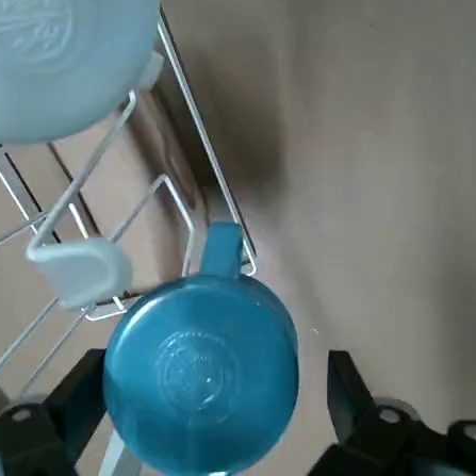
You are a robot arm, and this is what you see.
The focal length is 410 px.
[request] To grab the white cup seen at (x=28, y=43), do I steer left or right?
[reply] left
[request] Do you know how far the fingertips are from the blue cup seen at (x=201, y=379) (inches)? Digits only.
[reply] 1.3
